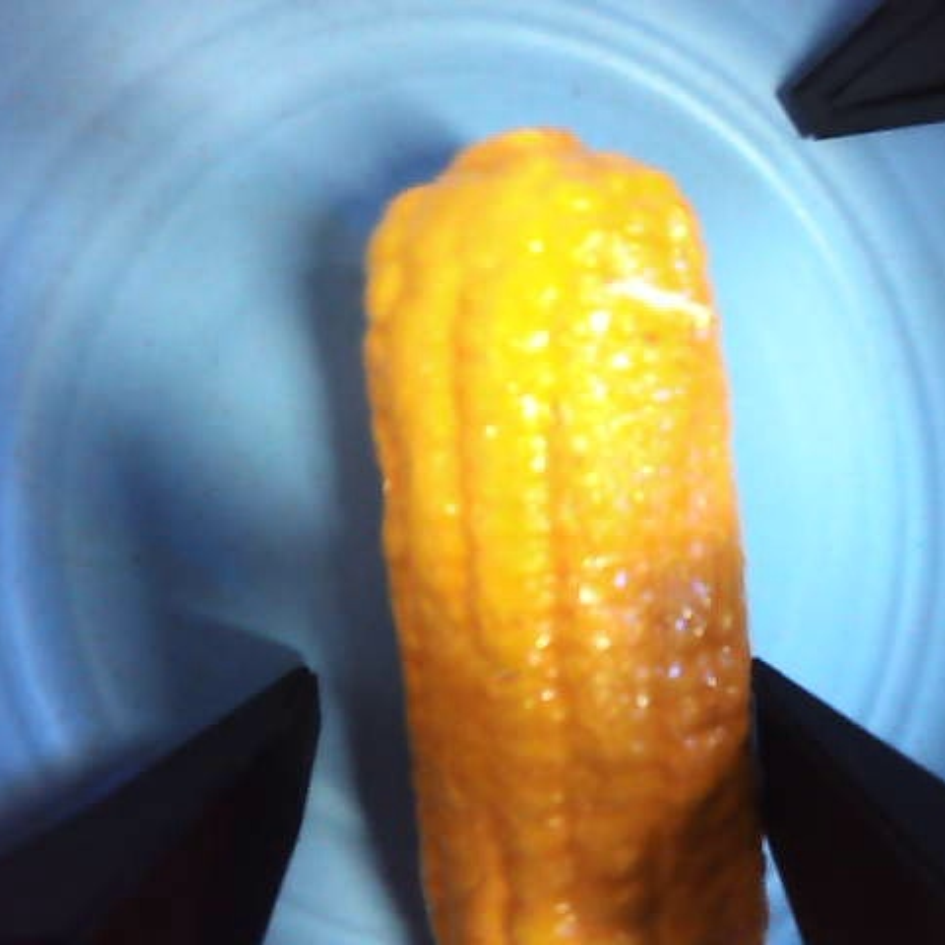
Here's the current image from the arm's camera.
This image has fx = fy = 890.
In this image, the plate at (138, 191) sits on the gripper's left.
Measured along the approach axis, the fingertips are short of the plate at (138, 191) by 1.8 cm.
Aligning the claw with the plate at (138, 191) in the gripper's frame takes 5.2 cm to the left and 6.4 cm up.
